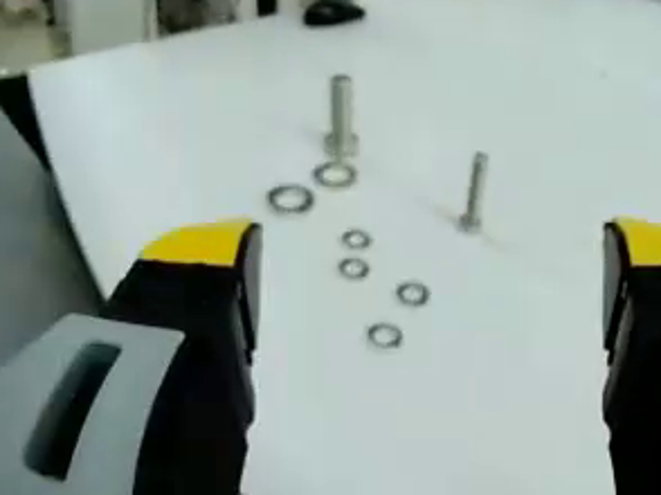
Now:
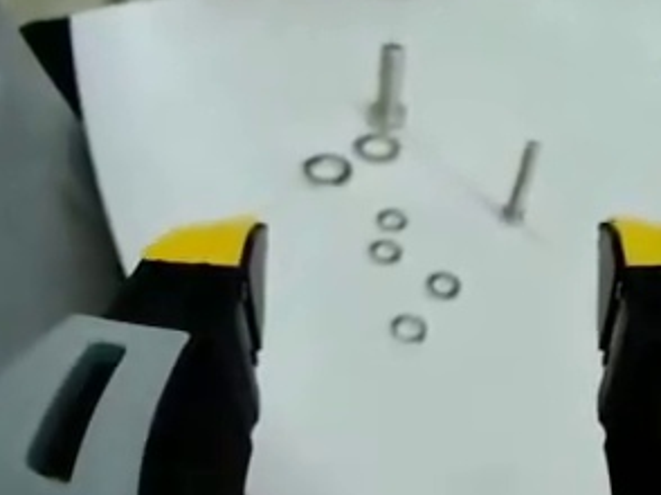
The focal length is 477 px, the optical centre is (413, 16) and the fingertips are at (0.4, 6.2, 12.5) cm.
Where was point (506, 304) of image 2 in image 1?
[475, 309]
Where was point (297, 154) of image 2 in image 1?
[261, 185]
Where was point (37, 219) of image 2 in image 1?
[13, 266]
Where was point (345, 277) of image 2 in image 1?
[318, 294]
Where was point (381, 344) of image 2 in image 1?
[359, 351]
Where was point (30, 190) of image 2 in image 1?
[7, 238]
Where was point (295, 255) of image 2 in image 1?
[275, 272]
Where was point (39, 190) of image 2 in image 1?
[15, 238]
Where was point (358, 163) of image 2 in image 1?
[318, 190]
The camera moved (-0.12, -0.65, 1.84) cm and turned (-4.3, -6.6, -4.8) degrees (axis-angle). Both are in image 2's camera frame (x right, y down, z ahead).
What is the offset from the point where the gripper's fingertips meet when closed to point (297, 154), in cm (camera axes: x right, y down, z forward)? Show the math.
Same point in image 1: (261, 185)
Lens distortion: too large to triangulate
Estimated depth ≈ 32.6 cm
Right of the camera ≈ -8.3 cm
Down from the camera ≈ 9.9 cm
From the fingertips = (right, down, depth) - fingertips = (-8.3, 9.9, 32.6) - (0.4, 6.2, 12.5) = (-8.7, 3.7, 20.1) cm
Between the fingers? no
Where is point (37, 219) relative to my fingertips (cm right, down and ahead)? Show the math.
Same point in image 1: (13, 266)
Lens distortion: too large to triangulate
Estimated depth ≈ 19.5 cm
Right of the camera ≈ -22.0 cm
Down from the camera ≈ 11.9 cm
From the fingertips = (right, down, depth) - fingertips = (-22.0, 11.9, 19.5) - (0.4, 6.2, 12.5) = (-22.4, 5.7, 7.0) cm
Between the fingers? no
